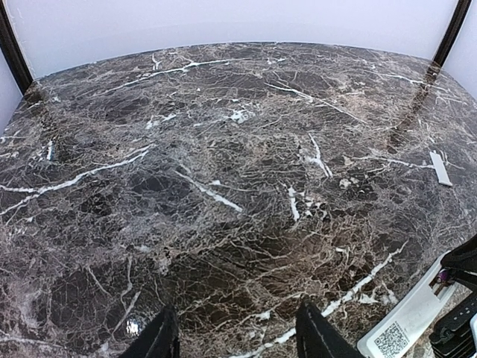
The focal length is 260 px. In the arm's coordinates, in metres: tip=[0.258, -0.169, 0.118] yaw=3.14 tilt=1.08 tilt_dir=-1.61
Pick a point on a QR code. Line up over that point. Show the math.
QR code: at (393, 341)
Spot straight below the gripper: (228, 332)
Offset right in the image ≈ 0.133 m
Offset up in the image ≈ -0.027 m
Image right, in the arm's axes = (cos(yaw), sin(yaw)) = (cos(3.14), sin(3.14)) = (-1.000, 0.002)
Image up, in the arm's axes = (-sin(yaw), cos(yaw)) = (-0.002, -1.000)
Move = offset right × image right + offset up × image up = 0.133 × (-1.000, 0.002) + (-0.027) × (-0.002, -1.000) = (-0.133, 0.027) m
Goal = tip + move = (0.258, -0.169) + (-0.133, 0.027) = (0.125, -0.142) m
Distance to move = √((-0.133)² + 0.027²) = 0.136 m
Lined up before moving (within 0.02 m)? 0.136 ≥ 0.02, so no
